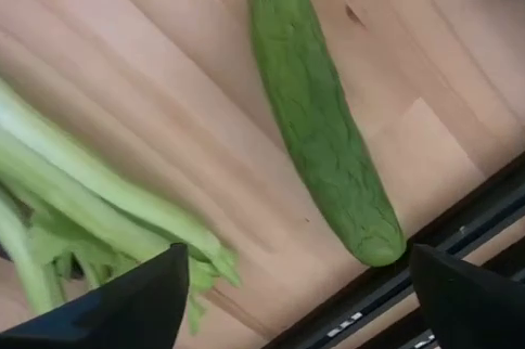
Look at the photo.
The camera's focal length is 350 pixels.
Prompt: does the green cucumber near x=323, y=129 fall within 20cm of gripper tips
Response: Yep

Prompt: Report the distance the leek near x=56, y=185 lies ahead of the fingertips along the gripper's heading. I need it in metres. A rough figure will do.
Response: About 0.06m, forward only.

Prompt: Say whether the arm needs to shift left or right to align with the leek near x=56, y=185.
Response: Left!

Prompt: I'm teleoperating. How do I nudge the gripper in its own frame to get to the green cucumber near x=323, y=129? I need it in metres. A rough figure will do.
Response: You'd move 0.01m to the right, 0.03m up and 0.07m forward.

